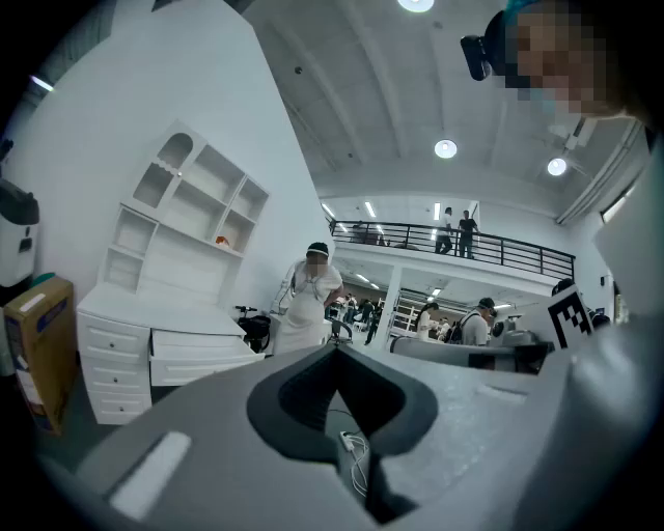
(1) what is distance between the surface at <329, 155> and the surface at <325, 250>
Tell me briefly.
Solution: Close to 5.55 m.
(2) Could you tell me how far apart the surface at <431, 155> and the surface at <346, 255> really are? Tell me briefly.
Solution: Roughly 4.33 m in a straight line.
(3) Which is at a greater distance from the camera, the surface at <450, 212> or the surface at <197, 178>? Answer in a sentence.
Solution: The surface at <450, 212> is farther.
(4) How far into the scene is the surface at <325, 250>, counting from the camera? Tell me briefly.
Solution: Maybe 1.24 m.
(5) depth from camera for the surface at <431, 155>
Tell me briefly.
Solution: 3.92 m from the camera.
